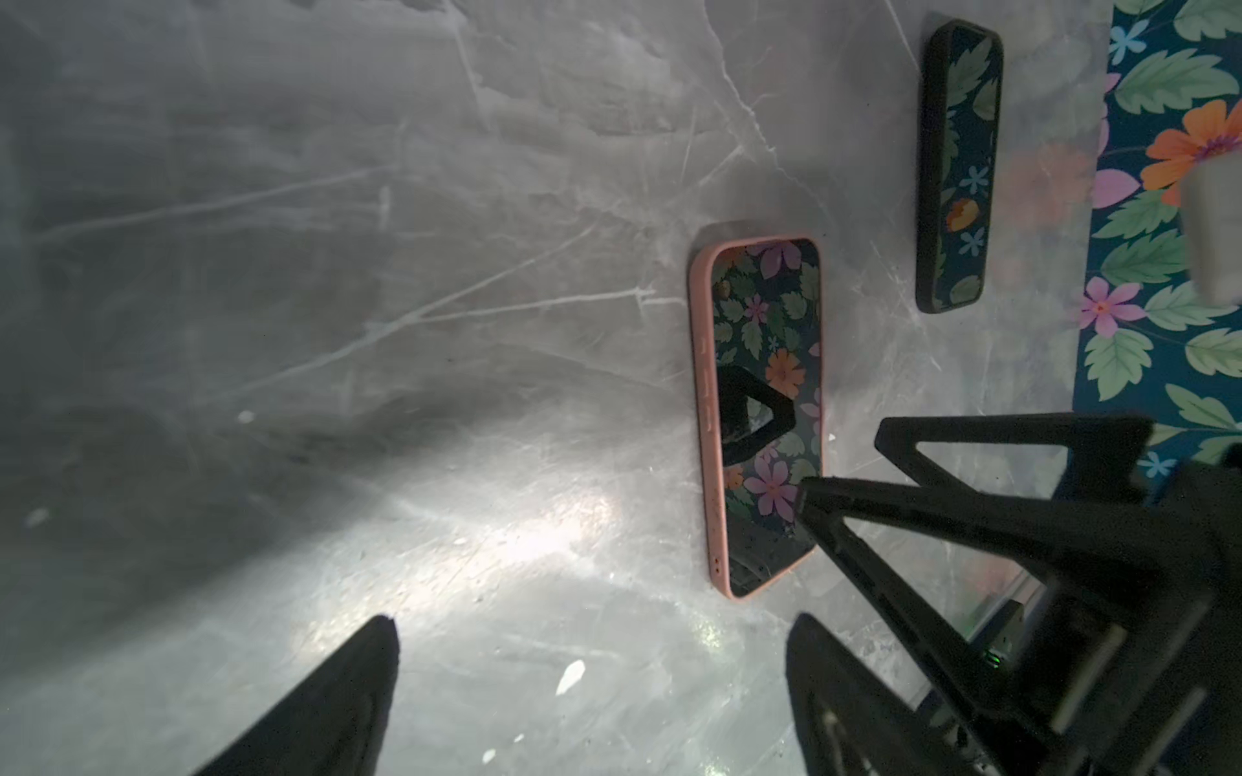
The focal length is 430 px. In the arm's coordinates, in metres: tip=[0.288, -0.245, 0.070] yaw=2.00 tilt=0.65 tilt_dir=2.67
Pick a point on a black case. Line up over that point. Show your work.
Black case: at (958, 169)
Spot straight below the gripper: (498, 542)
Error right in the image: about 0.275 m
Error up in the image: about 0.160 m
Image right, in the arm's axes = (cos(yaw), sin(yaw)) = (cos(2.00), sin(2.00)) = (-0.416, 0.909)
Image up, in the arm's axes = (-sin(yaw), cos(yaw)) = (-0.909, -0.416)
Move = error right * image right + error up * image up = 0.275 * (-0.416, 0.909) + 0.160 * (-0.909, -0.416) = (-0.260, 0.183) m
Goal = tip + move = (0.288, -0.245) + (-0.260, 0.183) = (0.028, -0.062) m
Distance to move = sqrt((-0.260)^2 + 0.183^2) = 0.318 m
Lined up to begin with (within 0.02 m)? 0.318 >= 0.02, so no
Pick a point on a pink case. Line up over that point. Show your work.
Pink case: at (704, 403)
Spot straight below the gripper: (498, 542)
Error right in the image: about 0.087 m
Error up in the image: about 0.039 m
Image right, in the arm's axes = (cos(yaw), sin(yaw)) = (cos(2.00), sin(2.00)) = (-0.416, 0.909)
Image up, in the arm's axes = (-sin(yaw), cos(yaw)) = (-0.909, -0.416)
Move = error right * image right + error up * image up = 0.087 * (-0.416, 0.909) + 0.039 * (-0.909, -0.416) = (-0.072, 0.063) m
Goal = tip + move = (0.288, -0.245) + (-0.072, 0.063) = (0.216, -0.182) m
Distance to move = sqrt((-0.072)^2 + 0.063^2) = 0.096 m
Lined up to begin with (within 0.02 m)? 0.096 >= 0.02, so no
